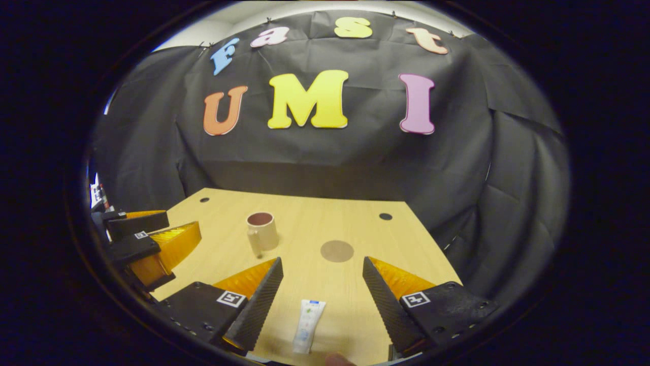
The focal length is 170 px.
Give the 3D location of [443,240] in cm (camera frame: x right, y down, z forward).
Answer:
(69.4, 35.5, 73.3)

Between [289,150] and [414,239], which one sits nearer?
[414,239]

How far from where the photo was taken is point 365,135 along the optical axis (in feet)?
1.88

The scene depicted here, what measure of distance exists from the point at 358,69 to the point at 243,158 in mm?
647

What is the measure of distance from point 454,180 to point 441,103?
0.40 m

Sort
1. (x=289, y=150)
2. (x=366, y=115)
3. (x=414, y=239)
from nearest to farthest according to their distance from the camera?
(x=414, y=239)
(x=366, y=115)
(x=289, y=150)

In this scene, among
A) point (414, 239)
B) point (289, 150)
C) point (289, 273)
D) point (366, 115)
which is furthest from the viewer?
point (289, 150)

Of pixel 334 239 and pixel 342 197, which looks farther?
pixel 342 197

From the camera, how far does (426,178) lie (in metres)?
0.62

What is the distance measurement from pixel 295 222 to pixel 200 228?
36.1 cm

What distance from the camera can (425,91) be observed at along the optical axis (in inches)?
17.74

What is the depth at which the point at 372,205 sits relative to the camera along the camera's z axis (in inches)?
26.57

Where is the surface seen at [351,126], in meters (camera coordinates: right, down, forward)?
(0.097, -0.257, 0.572)

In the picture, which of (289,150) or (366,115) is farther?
(289,150)

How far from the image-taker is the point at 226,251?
0.37m

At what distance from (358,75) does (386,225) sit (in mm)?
645

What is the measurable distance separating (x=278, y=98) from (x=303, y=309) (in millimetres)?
757

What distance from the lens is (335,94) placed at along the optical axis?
1.711ft

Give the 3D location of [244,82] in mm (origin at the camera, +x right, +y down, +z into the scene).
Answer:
(-357, -522, 510)

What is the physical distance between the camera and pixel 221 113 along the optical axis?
58.8cm

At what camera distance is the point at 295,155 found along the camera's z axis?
2.113ft

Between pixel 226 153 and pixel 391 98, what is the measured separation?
2.518 feet

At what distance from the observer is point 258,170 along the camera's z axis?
2.261 ft
